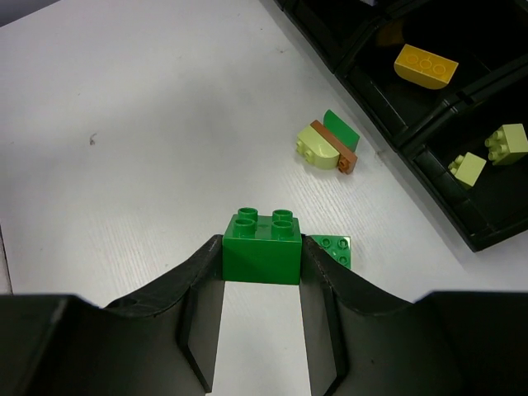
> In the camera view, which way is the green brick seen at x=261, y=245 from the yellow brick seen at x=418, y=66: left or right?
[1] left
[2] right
[1] left
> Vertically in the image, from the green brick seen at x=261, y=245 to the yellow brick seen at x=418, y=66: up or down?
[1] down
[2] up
[2] up
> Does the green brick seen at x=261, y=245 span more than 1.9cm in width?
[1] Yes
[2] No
[1] Yes
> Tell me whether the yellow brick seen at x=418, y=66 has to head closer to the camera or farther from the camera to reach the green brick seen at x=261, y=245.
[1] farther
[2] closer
[2] closer
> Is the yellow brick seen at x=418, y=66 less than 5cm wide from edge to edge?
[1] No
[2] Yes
[2] Yes
